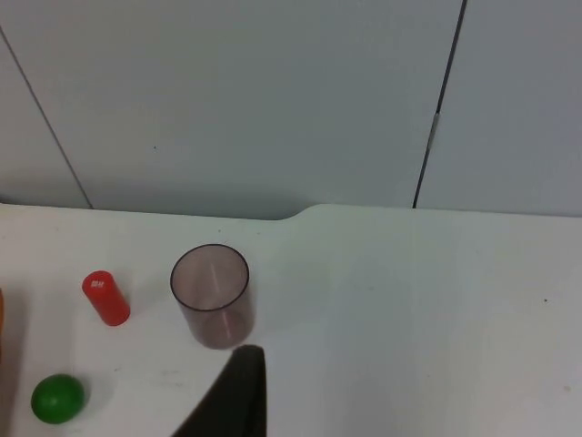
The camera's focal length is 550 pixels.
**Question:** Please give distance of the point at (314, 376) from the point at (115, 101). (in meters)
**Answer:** approx. 0.338 m

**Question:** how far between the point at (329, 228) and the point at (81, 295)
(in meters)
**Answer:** approx. 0.285 m

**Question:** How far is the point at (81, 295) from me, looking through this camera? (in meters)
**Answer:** approx. 0.601 m

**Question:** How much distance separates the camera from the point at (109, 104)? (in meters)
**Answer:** approx. 0.568 m

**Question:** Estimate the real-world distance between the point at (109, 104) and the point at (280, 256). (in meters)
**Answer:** approx. 0.241 m

